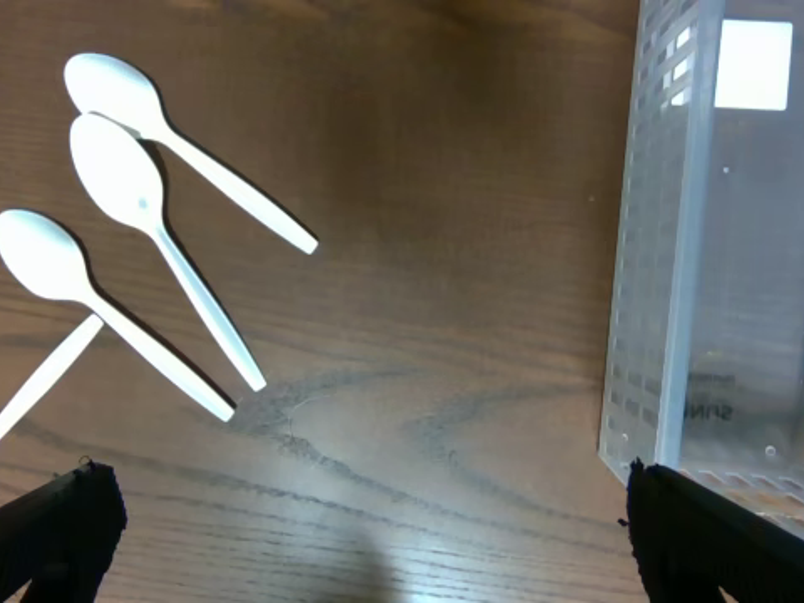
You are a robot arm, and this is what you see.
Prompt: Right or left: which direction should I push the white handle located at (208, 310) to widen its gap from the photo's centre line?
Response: left

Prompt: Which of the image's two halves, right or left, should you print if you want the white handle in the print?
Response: left

